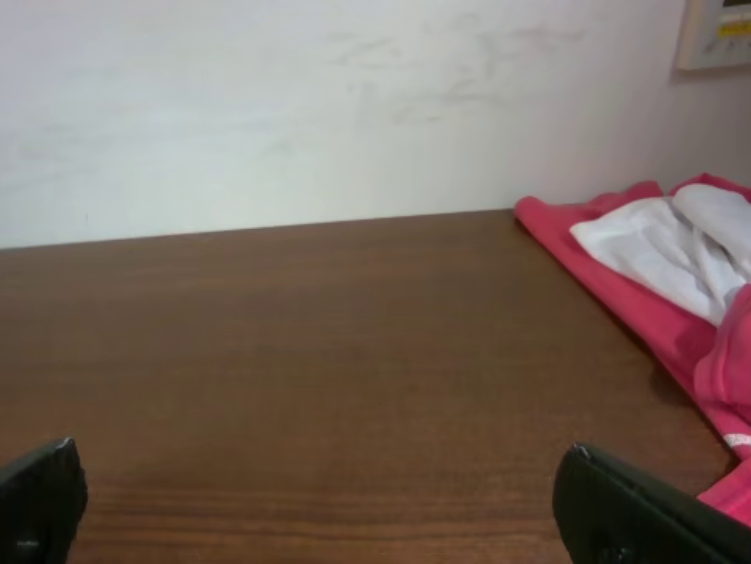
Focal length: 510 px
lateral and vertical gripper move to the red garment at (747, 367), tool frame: 24.4 centimeters right, then 9.4 centimeters down
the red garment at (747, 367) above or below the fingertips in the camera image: above
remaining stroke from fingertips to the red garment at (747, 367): 17.1 centimeters
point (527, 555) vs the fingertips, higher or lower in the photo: lower
